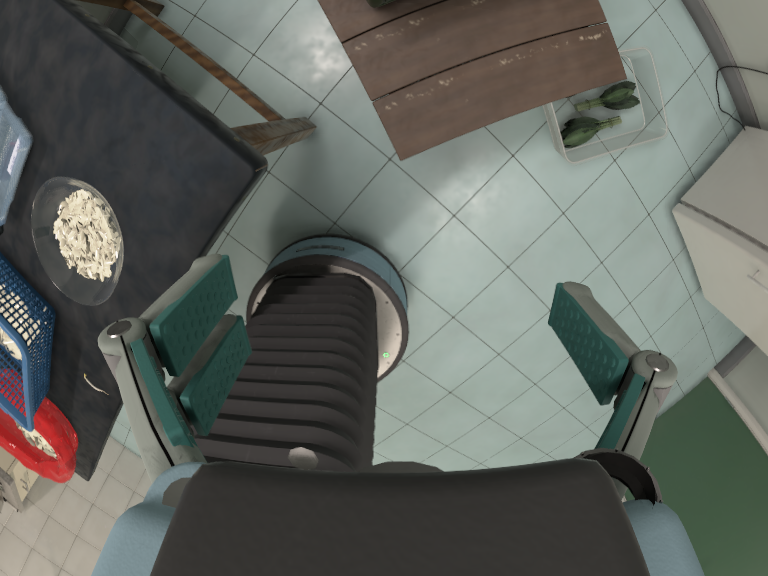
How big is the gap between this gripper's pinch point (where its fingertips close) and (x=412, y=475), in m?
0.111

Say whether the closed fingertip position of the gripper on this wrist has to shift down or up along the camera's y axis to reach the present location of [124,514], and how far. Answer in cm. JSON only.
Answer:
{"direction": "down", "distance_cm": 2.5}

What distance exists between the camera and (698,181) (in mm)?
970

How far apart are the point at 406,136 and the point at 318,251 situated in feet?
1.451

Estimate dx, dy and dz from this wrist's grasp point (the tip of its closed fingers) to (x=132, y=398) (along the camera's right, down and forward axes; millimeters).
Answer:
(-58, 17, -70)

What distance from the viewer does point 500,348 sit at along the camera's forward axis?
4.532 ft

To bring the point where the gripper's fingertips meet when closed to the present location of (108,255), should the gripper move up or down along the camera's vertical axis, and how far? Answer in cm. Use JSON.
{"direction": "up", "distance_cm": 4.9}

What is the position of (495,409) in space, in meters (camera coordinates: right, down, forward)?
(0.510, 0.556, 1.548)

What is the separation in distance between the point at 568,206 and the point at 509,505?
128.0cm

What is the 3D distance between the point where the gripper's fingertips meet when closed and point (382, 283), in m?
0.855

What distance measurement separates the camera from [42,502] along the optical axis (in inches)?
46.27

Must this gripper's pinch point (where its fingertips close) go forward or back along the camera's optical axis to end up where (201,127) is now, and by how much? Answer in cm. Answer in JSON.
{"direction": "forward", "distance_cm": 19.7}

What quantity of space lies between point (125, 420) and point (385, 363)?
180.5cm

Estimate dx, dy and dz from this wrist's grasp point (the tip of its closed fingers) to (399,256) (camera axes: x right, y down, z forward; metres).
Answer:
(0.047, -0.111, 1.075)

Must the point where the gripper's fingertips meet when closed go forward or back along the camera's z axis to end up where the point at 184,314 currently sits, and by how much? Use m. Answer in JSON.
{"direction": "back", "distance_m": 0.039}

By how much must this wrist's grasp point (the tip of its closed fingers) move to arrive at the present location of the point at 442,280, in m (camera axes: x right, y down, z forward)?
(0.198, -0.032, 1.113)

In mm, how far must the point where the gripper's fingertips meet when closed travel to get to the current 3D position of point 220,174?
315

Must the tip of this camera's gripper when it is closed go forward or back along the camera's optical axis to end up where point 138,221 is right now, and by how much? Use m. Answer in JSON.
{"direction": "forward", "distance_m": 0.246}

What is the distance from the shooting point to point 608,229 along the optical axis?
3.715 ft

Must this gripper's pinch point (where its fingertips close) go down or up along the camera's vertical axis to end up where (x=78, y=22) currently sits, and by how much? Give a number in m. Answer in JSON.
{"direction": "up", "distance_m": 0.338}
